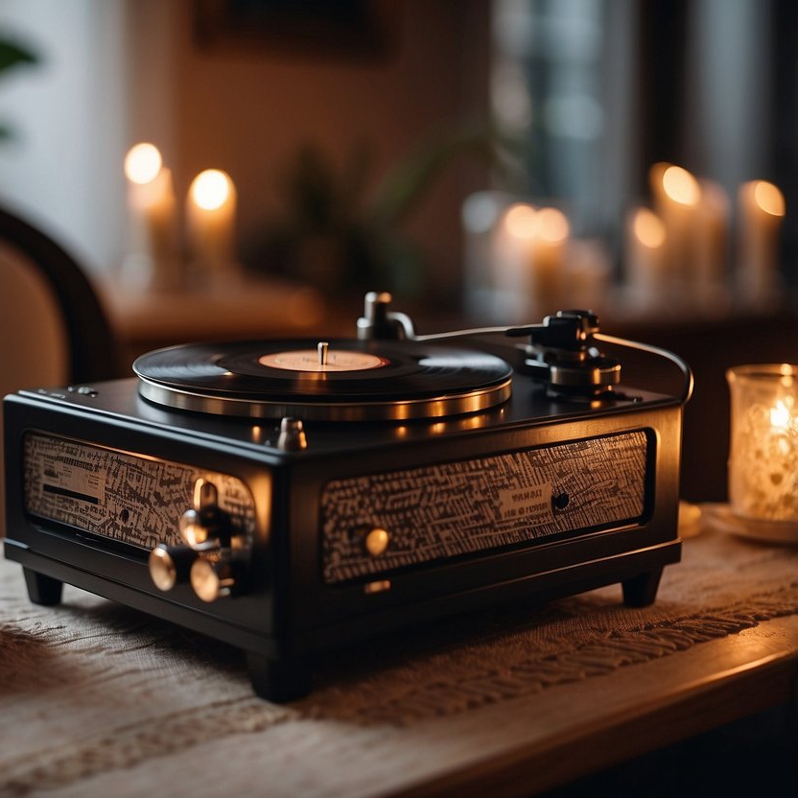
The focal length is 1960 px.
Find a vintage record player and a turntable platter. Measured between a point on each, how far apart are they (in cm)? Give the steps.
Vintage record player: pixel (349, 480), depth ≈ 129.3 cm
Turntable platter: pixel (324, 381), depth ≈ 137.5 cm
Difference across the image ≈ 6.7 cm
Depth difference = 137.5 - 129.3 = 8.2 cm
Straight-line distance = √(difference across the image² + depth difference²) = √(6.7² + 8.2²) = 10.6 cm
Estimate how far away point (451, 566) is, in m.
1.359
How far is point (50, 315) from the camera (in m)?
2.154
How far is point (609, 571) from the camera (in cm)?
146.2
